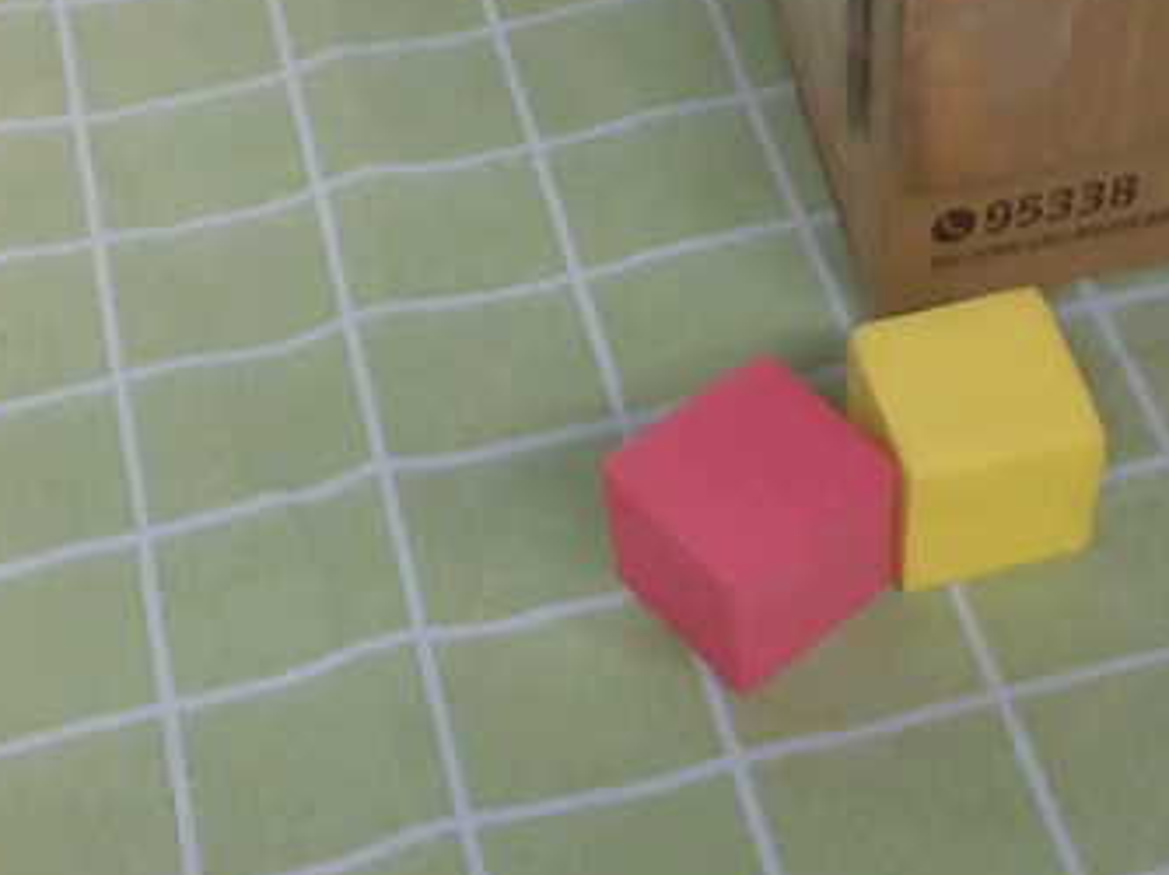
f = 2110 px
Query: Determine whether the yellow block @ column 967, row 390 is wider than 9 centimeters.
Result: no
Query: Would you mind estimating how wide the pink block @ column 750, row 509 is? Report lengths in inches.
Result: That'd be about 2.0 inches.
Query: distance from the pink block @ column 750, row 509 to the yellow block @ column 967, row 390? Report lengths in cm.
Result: I get 4.7 centimeters.
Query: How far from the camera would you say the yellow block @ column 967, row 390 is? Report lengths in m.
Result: About 0.383 meters from the camera.
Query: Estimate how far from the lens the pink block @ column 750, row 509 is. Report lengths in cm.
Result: Its depth is about 37.2 centimeters.
